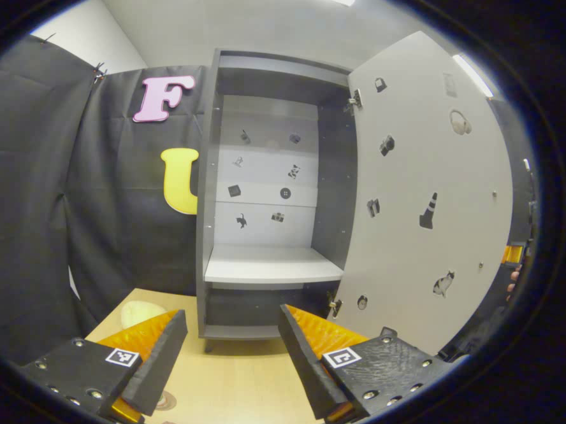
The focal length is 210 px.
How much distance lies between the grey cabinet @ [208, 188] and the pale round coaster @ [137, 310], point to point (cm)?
About 56.4 centimetres.
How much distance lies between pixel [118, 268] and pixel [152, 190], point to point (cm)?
About 48.4 centimetres.
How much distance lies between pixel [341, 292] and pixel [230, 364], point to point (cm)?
About 43.8 centimetres.
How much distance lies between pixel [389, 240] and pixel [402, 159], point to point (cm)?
About 18.0 centimetres.
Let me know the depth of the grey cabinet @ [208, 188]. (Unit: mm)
About 448 millimetres.
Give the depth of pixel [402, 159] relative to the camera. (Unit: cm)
About 33.6 centimetres.
